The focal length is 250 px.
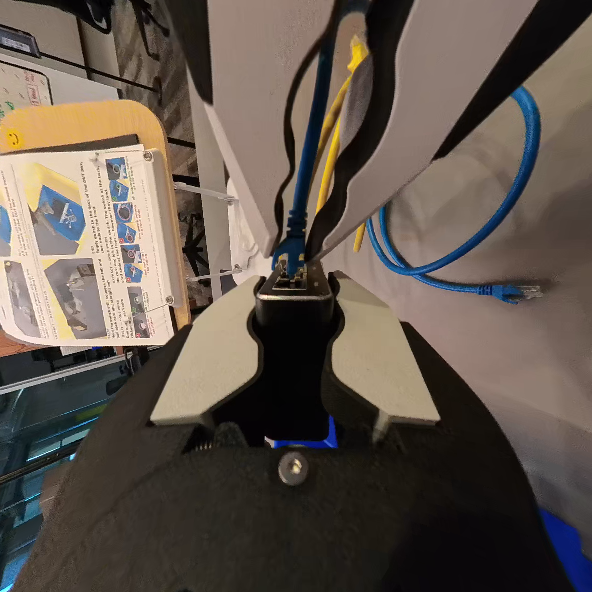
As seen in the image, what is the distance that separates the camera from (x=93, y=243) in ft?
1.19

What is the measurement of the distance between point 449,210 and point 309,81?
9.95 inches

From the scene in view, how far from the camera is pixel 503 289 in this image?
20.3 centimetres

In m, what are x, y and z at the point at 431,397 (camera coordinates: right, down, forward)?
(0.036, 0.027, 0.066)

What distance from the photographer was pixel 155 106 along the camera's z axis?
2785 mm

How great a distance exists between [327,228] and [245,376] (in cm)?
6.1

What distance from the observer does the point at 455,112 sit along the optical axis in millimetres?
65

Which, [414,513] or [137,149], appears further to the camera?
[137,149]

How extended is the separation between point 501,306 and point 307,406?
212mm

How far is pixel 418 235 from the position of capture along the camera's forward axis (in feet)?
0.84

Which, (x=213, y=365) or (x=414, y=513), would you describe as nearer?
(x=414, y=513)

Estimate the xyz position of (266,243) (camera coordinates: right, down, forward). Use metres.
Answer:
(-0.012, -0.022, 0.103)

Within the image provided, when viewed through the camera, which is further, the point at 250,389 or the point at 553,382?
the point at 553,382

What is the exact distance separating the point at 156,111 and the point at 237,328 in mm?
3712

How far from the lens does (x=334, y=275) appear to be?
0.12 meters

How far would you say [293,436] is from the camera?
99mm

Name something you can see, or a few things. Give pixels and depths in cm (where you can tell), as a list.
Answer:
- black switch [294, 336]: 9.0 cm
- dark blue cord [299, 211]
- blue plug [289, 249]: 10.6 cm
- wooden board [96, 118]: 33.1 cm
- grey table [512, 368]: 21.6 cm
- yellow cord [330, 157]

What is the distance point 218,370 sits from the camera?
0.241ft
